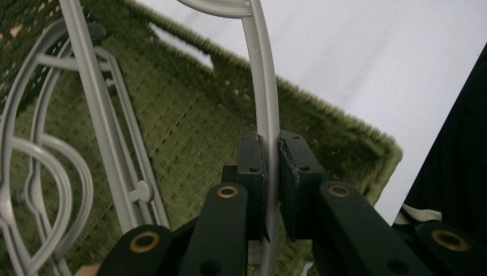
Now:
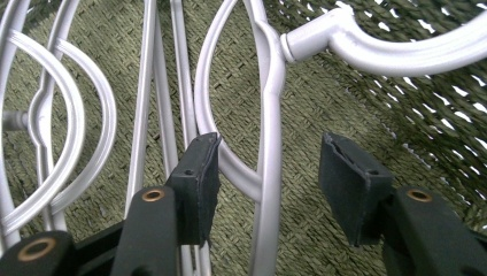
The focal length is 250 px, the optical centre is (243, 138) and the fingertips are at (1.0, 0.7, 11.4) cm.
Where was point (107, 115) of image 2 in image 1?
[84, 180]
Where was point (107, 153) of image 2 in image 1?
[89, 210]
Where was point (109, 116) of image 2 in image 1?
[86, 181]
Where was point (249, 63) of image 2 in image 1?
[182, 121]
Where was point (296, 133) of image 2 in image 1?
[224, 161]
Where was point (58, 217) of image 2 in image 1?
[60, 262]
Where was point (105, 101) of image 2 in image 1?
[81, 170]
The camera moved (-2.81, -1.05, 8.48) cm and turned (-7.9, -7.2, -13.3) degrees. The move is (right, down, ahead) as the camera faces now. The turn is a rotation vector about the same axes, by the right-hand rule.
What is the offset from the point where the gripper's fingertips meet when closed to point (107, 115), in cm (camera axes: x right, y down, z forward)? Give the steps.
In image 1: (84, 180)
Lens distortion: small
Corrected for the turn = (84, 180) rotated by (7.9, 7.2, 13.3) degrees = (124, 112)
Disparity in x = 124 − 107 = 17 px
Pixels from centre = 124 − 243 = -119 px
Depth = (focal length × move right − pixels from centre × move ahead) ÷ disparity = (250 × (-2.81) − (-119) × 8.48) ÷ 17 = (-702.5 − (-1009.12)) ÷ 17 = 306.62 ÷ 17 = 18.0 cm
Right of the camera ≈ -9.9 cm
Down from the camera ≈ -1.6 cm
From the fingertips = (right, down, depth) − fingertips = (-9.9, -1.6, 18.0) − (1.0, 0.7, 11.4) = (-10.9, -2.3, 6.6) cm
If I closed now, would that point be between the fingertips? no
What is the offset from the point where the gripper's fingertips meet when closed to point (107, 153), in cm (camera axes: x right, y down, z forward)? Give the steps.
In image 1: (89, 210)
Lens distortion: small, but the shift is too small to rely on once the turn is undone
Depth by eye ≈ 17.0 cm
Right of the camera = (x − centre x) × depth ÷ focal length = (107 − 243) × 17.0 ÷ 250 = -9.2 cm
Down from the camera = (y − centre y) × depth ÷ focal length = (153 − 138) × 17.0 ÷ 250 = 1.0 cm
From the fingertips = (right, down, depth) − fingertips = (-9.2, 1.0, 17.0) − (1.0, 0.7, 11.4) = (-10.2, 0.3, 5.6) cm
If I closed now, would that point be between the fingertips? no
